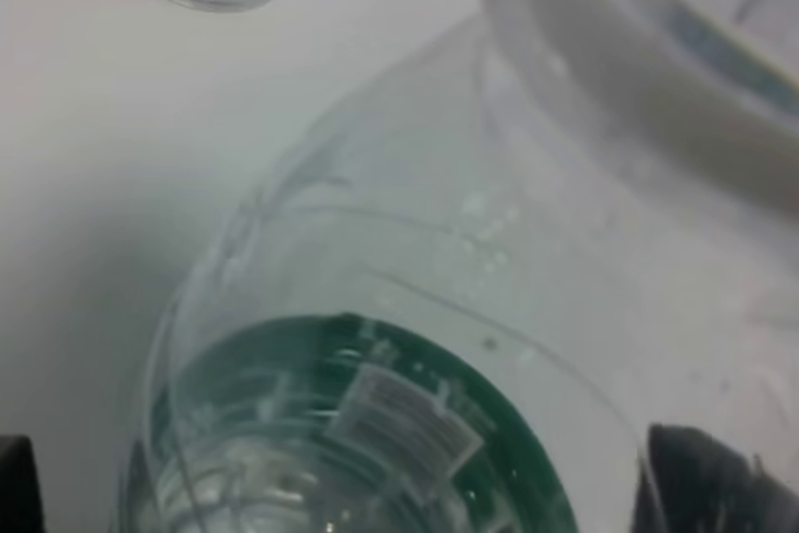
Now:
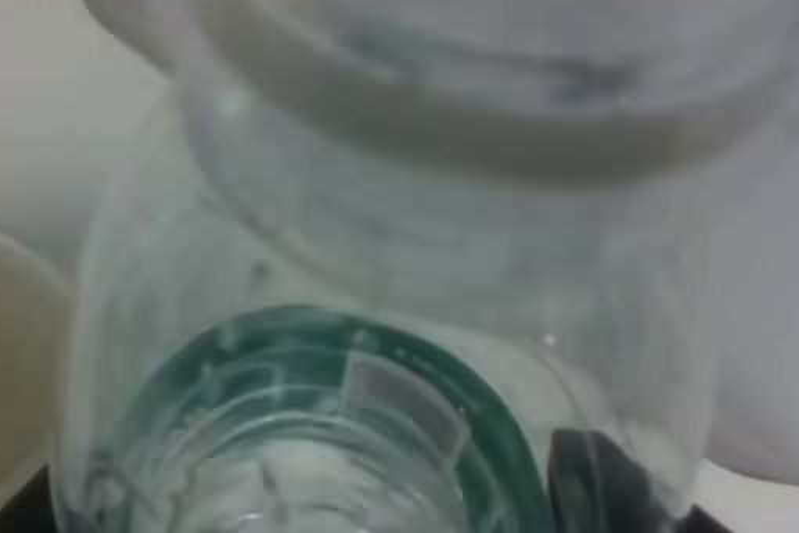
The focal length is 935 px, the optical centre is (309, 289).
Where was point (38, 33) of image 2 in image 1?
out of view
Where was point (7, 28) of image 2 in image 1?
out of view
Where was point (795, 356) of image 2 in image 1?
out of view
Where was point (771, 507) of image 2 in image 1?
on the gripper
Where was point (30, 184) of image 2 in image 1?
out of view
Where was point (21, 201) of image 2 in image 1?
out of view
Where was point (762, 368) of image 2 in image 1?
out of view
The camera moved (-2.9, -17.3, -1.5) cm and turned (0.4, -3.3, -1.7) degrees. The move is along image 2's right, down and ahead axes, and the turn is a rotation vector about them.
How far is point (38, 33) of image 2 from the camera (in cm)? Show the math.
In image 1: out of view, so can't triangulate
Depth ≈ 39.7 cm
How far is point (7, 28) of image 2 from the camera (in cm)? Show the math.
In image 1: out of view, so can't triangulate
Depth ≈ 39.3 cm
